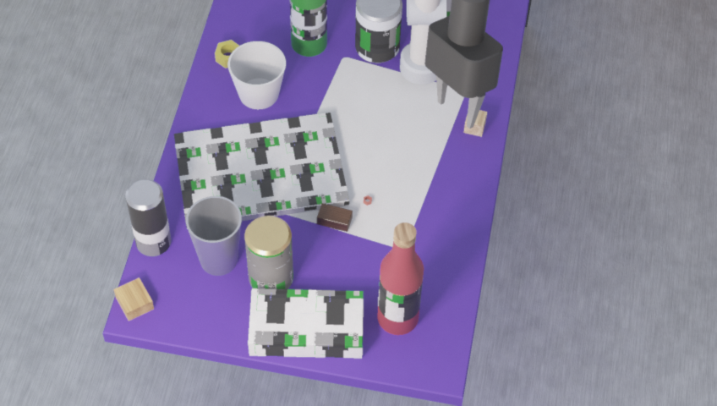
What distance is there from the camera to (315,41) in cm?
228.0

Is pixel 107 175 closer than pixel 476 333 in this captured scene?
No

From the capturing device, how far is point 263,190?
2.14 meters

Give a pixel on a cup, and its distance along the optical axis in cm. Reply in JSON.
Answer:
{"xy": [213, 227], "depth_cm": 206.8}

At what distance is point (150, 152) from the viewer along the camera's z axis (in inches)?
130.15

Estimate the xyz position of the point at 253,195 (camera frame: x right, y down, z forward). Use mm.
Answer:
(-160, -11, 2137)

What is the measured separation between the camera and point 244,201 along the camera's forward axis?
213.1cm

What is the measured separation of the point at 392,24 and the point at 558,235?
1105 millimetres

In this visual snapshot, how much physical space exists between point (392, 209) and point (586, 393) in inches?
40.04

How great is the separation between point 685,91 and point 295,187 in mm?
1587

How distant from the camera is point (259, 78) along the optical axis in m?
2.28

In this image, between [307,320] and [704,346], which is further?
[704,346]

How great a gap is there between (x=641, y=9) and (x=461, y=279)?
1715mm

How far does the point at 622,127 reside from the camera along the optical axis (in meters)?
3.37

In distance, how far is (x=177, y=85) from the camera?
341.9 cm

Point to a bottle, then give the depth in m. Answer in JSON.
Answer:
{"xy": [401, 283], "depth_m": 1.907}

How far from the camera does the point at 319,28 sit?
2.26 meters

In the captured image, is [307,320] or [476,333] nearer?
[307,320]

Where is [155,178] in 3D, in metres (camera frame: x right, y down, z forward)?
(-0.313, -0.039, 2.171)
